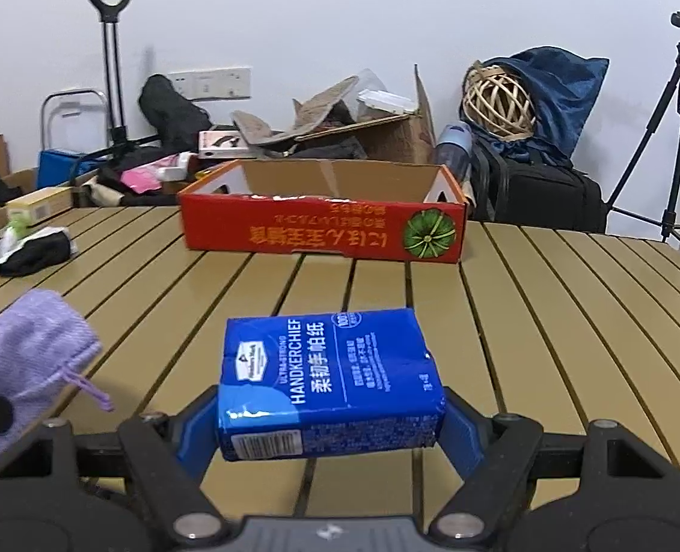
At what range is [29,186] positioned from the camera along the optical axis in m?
1.183

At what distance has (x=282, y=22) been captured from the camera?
3.544ft

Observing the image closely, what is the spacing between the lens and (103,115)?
1205 millimetres

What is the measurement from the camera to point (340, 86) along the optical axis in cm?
92.6

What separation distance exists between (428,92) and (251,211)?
0.831 m

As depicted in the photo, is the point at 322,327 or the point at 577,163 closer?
the point at 322,327

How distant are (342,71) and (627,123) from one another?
85.8 centimetres

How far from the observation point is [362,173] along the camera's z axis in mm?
687

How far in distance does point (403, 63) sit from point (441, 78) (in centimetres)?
10.7

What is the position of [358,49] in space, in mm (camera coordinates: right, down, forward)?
(50, -611, 1095)

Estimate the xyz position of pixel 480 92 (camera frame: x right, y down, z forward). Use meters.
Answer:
(0.337, -0.442, 0.973)

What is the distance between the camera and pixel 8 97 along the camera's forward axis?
1.185 m

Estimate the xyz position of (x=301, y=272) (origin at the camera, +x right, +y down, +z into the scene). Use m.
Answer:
(-0.040, -0.004, 0.467)

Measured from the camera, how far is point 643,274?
48.8 centimetres

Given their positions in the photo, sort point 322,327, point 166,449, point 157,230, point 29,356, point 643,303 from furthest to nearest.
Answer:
point 157,230, point 643,303, point 29,356, point 322,327, point 166,449

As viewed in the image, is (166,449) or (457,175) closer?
(166,449)

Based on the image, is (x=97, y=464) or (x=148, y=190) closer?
(x=97, y=464)

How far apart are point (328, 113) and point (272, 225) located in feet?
1.572

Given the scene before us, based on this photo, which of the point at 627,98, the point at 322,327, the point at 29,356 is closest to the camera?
the point at 322,327

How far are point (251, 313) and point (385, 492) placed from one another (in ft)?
0.712

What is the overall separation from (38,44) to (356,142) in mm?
1218

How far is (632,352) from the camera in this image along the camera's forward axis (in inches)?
13.00

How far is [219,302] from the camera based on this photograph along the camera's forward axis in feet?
1.349
